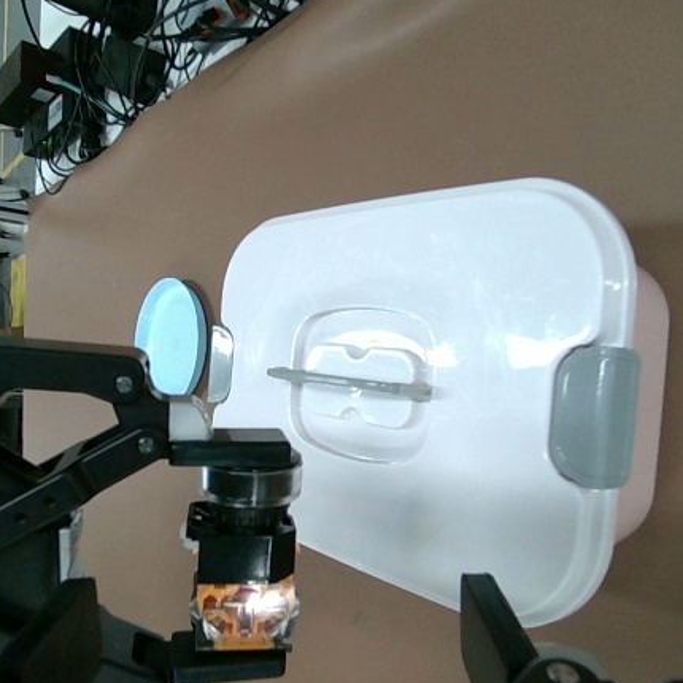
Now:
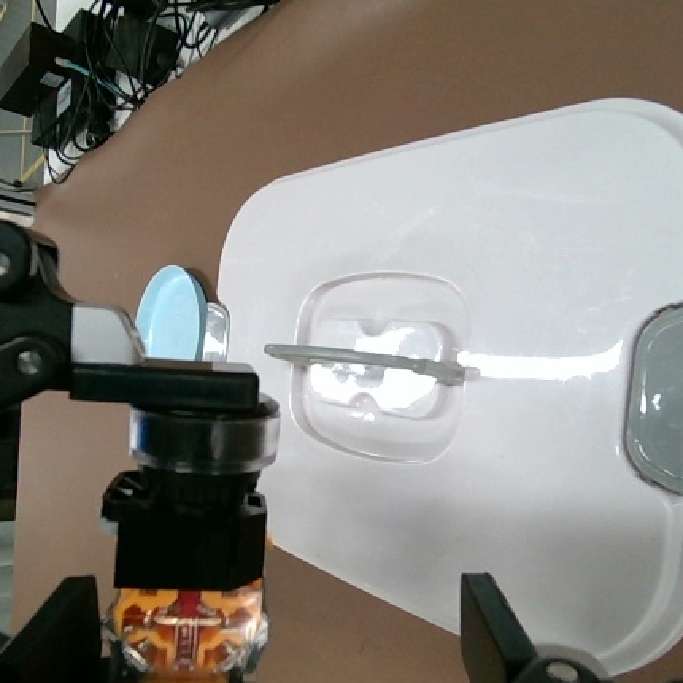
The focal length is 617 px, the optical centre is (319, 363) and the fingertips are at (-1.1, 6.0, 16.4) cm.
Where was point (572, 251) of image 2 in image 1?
[510, 299]
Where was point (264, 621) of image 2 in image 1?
[297, 603]
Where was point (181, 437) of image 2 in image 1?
[238, 484]
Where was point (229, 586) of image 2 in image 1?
[272, 580]
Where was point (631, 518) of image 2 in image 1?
[555, 506]
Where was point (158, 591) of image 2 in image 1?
[225, 585]
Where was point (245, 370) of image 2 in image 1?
[281, 439]
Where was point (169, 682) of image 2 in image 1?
[234, 645]
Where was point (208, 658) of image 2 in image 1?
[260, 628]
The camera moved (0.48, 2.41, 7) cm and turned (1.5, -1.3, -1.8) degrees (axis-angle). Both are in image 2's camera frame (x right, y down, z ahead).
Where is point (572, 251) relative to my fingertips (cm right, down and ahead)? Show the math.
Match in image 1: (510, 299)
Lens distortion: small
Corrected for the turn = (510, 299) rotated by (-1.5, 1.3, 1.8) degrees = (527, 321)
Parallax in y = 321 − 251 = 70 px
Pixels from centre = 321 − 363 = -42 px
Depth = (focal length × move down − pixels from centre × move ahead) / parallax = (617 × 2.41 − (-42) × 7) / 70 = (1486.97 − (-294)) / 70 = 1780.97 / 70 = 25.4 cm
Right of the camera = (x − centre x) × depth / focal length = (572 − 319) × 25.4 / 617 = 10.4 cm
Down from the camera = (y − centre y) × depth / focal length = (251 − 363) × 25.4 / 617 = -4.6 cm
From the fingertips = (right, down, depth) − fingertips = (10.4, -4.6, 25.4) − (-1.1, 6.0, 16.4) = (11.5, -10.6, 9.0) cm
If I closed now, would that point be between the fingertips? no
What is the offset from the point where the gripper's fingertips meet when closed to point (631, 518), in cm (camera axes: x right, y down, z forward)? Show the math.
Match in image 1: (555, 506)
Lens distortion: small
Corrected for the turn = (555, 506) rotated by (-1.5, 1.3, 1.8) degrees = (568, 532)
Parallax in x = 568 − 631 = -63 px
Pixels from centre = 568 − 319 = 249 px
Depth = (focal length × move right − pixels from centre × move ahead) / parallax = (617 × 0.48 − 249 × 7) / (-63) = (296.16 − 1743) / (-63) = -1446.84 / (-63) = 23.0 cm
Right of the camera = (x − centre x) × depth / focal length = (631 − 319) × 23.0 / 617 = 11.6 cm
Down from the camera = (y − centre y) × depth / focal length = (518 − 363) × 23.0 / 617 = 5.8 cm
From the fingertips = (right, down, depth) − fingertips = (11.6, 5.8, 23.0) − (-1.1, 6.0, 16.4) = (12.7, -0.2, 6.6) cm
If I closed now, would that point be between the fingertips? no
